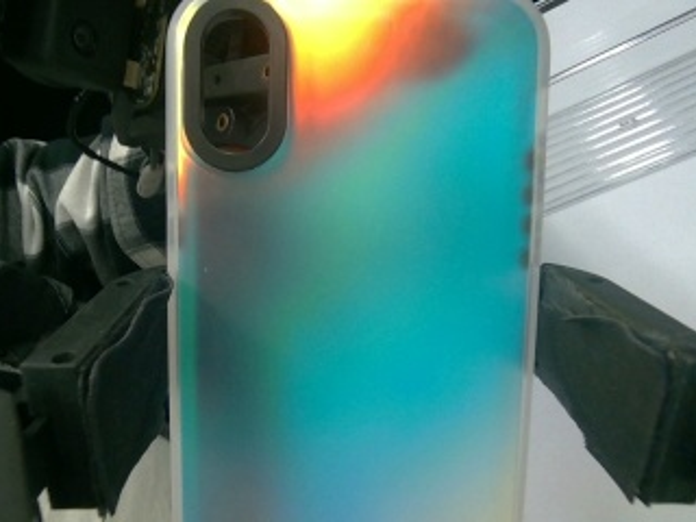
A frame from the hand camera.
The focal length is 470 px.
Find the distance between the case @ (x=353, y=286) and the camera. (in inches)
~3.4 inches.

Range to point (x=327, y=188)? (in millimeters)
~83 millimeters.

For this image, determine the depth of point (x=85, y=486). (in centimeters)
~6.2 centimeters.

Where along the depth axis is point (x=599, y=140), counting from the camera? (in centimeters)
~28.4 centimeters.

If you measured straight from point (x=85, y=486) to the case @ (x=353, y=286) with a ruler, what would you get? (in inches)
~2.0 inches.

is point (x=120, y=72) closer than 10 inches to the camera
Yes.

